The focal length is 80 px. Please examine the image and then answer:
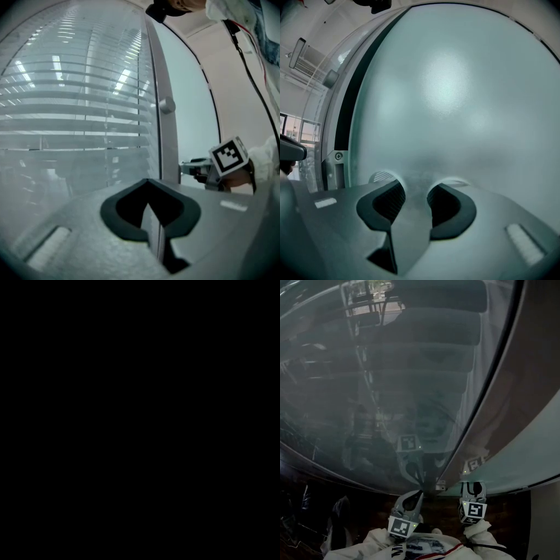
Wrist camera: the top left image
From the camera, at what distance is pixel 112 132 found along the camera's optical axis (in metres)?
0.102

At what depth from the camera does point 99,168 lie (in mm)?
105

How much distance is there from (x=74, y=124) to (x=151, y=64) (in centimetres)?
19.0

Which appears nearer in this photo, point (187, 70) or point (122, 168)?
point (122, 168)

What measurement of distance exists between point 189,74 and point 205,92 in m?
0.261

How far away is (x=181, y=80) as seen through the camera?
25.02 inches

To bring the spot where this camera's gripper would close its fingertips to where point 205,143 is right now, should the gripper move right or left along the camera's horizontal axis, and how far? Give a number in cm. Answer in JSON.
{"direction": "right", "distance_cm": 54.5}

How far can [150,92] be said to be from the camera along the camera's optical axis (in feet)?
0.450

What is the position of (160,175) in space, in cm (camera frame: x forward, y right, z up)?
(12.7, 3.3, -5.9)

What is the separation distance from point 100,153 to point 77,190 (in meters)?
0.063

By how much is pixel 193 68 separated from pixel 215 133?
2.558 ft

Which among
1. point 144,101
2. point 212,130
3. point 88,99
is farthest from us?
point 212,130

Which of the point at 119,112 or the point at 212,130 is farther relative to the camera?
the point at 212,130

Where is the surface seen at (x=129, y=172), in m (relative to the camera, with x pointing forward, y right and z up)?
(0.120, -0.016, -0.050)

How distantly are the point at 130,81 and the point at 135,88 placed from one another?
0.051ft

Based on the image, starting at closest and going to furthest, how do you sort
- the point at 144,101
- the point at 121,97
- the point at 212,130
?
the point at 121,97
the point at 144,101
the point at 212,130

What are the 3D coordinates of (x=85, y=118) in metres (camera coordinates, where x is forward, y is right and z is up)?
(0.089, -0.067, 0.026)

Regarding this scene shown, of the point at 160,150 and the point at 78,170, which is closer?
the point at 78,170

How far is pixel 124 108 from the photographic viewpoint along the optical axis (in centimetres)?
11.0

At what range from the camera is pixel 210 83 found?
0.627 meters

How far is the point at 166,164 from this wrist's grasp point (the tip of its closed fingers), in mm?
39

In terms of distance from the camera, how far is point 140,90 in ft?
0.412

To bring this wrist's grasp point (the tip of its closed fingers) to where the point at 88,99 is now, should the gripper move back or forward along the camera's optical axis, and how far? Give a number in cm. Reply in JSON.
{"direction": "back", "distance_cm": 2.2}

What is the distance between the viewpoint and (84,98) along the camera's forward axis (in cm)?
8.6

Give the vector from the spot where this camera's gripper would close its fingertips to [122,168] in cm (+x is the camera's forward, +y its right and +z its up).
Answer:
(0.7, -3.8, 0.8)

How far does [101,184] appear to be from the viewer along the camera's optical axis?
0.339ft

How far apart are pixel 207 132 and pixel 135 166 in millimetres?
767
